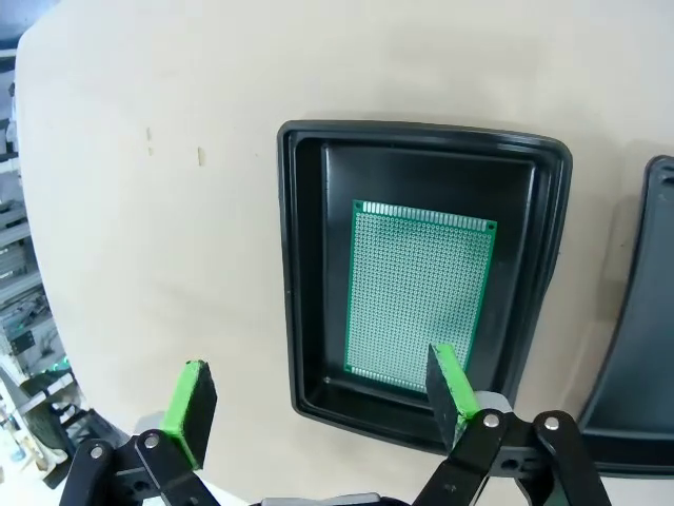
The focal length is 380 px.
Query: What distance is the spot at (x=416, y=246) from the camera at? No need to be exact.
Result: 21cm
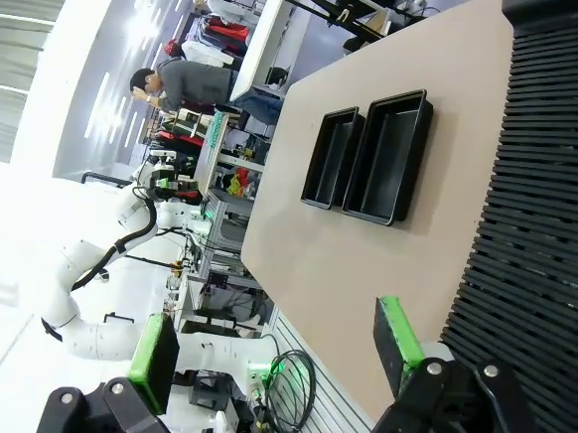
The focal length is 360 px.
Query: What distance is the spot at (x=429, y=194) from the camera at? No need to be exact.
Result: 43cm
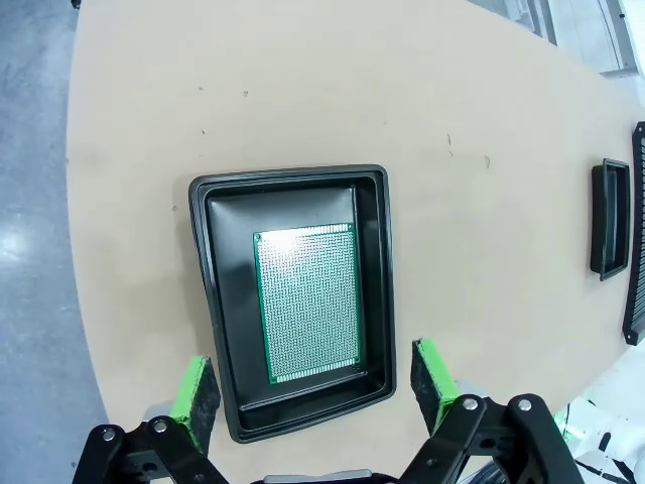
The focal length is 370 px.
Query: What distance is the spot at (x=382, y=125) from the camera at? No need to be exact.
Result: 29cm
